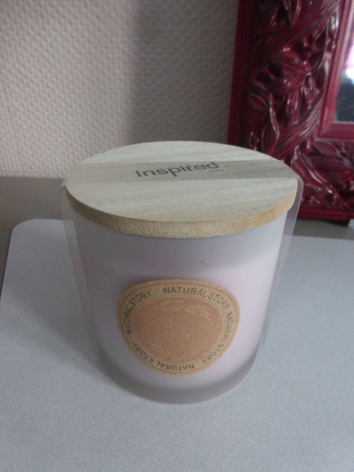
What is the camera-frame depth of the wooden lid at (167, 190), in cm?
12.8
